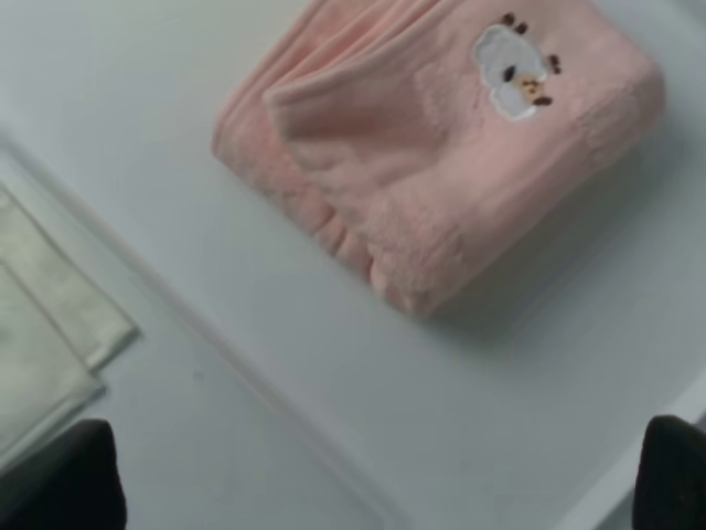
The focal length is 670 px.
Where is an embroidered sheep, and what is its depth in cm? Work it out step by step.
Location: (515, 71)
Edge pixels: (481, 35), (549, 105)
Size in the image = √((549 − 481)² + (105 − 35)²) = 98 px
Physical size ≈ 3.7 cm
Distance = focal length × physical size / size in the image = 670 × 3.7 / 98 = 25.3 cm
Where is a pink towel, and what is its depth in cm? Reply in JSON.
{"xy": [415, 129], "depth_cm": 26.3}
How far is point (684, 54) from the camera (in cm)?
30.8
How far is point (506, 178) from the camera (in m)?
0.251
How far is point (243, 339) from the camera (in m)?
0.322
